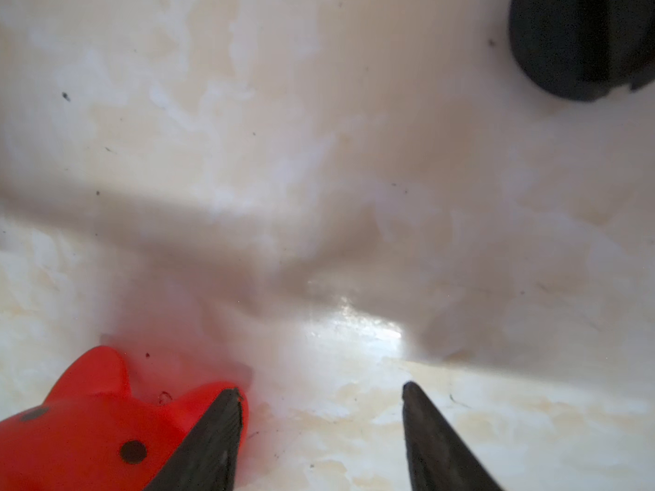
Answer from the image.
Input: What's the distance to the blurred black disc at (609, 23) from the camera position?
A) 66 mm
B) 39 mm
Output: A
Input: What's the distance to the point at (12, 295) from the camera position?
A) 143 mm
B) 275 mm
Output: A
Input: What's the distance to the table at (275, 183) from the camera position?
A) 201 mm
B) 98 mm
Output: B
Input: What's the distance to the point at (639, 10) from the camera position?
A) 64 mm
B) 43 mm
Output: A
